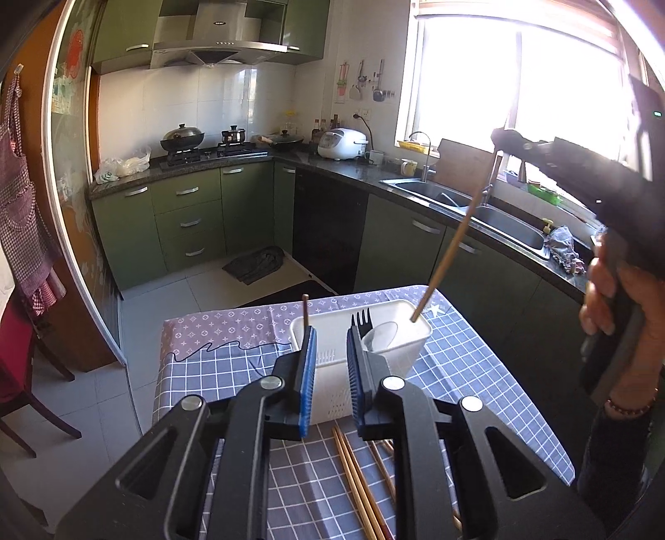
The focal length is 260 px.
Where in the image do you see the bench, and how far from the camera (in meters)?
(478, 370), 0.392 meters

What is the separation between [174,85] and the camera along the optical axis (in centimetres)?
127.9

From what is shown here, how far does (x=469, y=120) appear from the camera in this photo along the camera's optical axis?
1156 mm

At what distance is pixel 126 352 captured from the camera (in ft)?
3.46

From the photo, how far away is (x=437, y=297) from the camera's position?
572mm

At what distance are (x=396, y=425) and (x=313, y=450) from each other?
0.924 feet

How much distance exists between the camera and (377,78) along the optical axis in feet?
4.59

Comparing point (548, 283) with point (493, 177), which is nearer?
point (548, 283)

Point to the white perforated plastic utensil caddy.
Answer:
[328,395]

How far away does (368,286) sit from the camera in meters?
1.34

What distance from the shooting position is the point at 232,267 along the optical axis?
6.007 ft

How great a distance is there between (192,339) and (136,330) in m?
1.25

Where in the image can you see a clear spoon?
(380, 337)

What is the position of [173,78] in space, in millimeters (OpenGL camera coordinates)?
(-1189, 1471, -1240)

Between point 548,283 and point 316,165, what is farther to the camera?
point 316,165

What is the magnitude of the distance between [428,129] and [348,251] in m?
0.98

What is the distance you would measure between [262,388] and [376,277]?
48.06 inches

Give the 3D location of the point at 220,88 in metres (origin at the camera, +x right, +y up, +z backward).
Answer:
(-0.891, 1.489, -1.536)

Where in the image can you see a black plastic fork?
(360,322)

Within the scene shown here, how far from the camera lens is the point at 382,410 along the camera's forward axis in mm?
71

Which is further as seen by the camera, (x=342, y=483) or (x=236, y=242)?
(x=236, y=242)
